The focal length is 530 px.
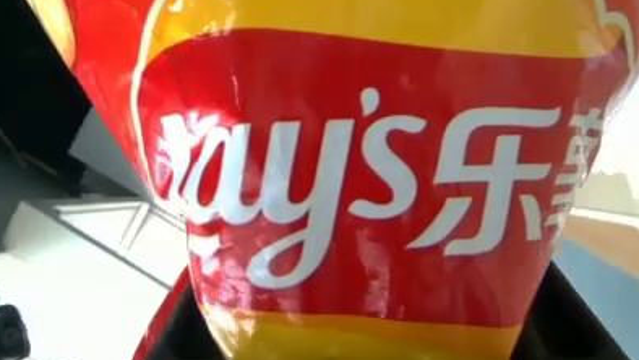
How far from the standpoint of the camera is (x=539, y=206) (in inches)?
2.54

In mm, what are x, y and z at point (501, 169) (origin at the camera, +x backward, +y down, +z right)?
(-61, -1, 21)

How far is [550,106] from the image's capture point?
61 mm

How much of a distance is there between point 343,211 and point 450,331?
0.021 metres

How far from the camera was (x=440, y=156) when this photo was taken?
0.196 ft

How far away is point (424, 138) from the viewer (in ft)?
0.195

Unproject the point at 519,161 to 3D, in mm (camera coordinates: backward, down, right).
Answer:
(-62, -2, 23)

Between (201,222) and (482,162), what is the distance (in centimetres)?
3.5

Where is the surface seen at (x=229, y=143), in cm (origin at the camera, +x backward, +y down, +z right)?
(-6.2, -0.4, -1.0)

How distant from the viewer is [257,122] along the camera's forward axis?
0.197ft

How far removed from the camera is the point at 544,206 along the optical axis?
0.065 meters

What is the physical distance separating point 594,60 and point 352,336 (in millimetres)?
43

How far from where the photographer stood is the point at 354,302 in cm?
6.4

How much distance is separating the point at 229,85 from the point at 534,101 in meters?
0.034

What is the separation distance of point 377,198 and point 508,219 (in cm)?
1.7

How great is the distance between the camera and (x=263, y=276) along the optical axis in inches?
2.53

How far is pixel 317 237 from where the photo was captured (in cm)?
6.2
